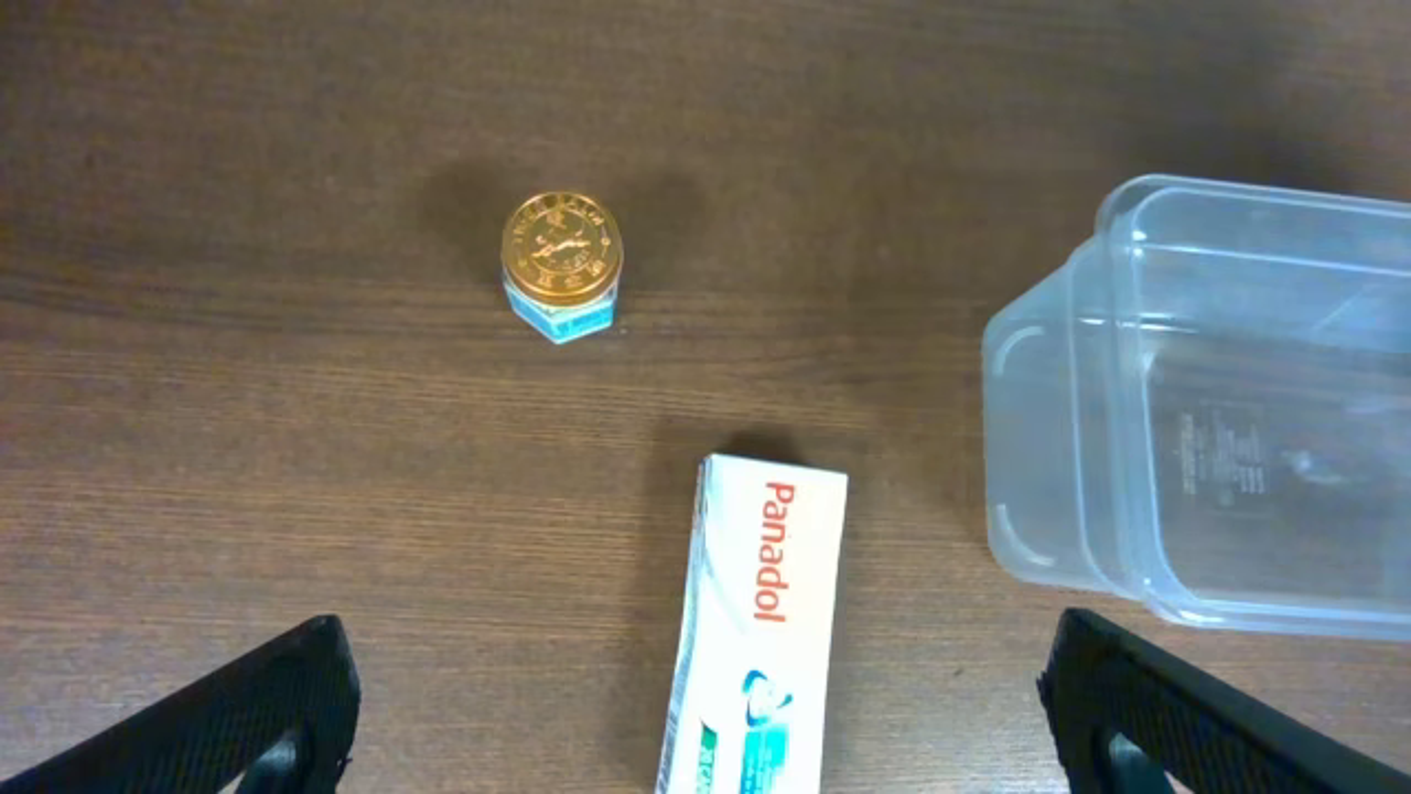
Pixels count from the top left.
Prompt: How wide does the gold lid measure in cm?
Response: 3.9

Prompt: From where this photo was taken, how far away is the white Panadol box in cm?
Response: 23.8

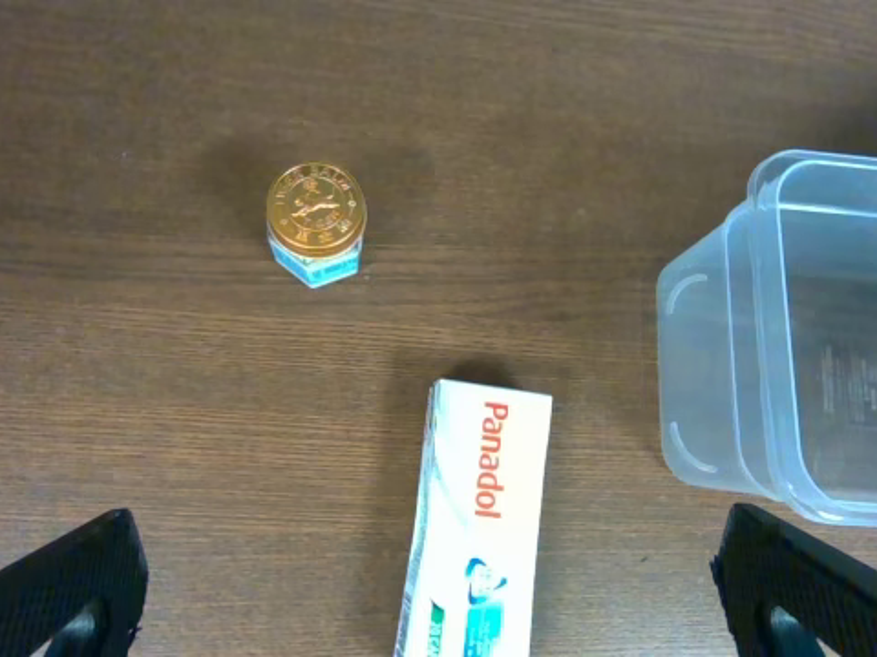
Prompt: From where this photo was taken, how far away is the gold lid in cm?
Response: 23.8

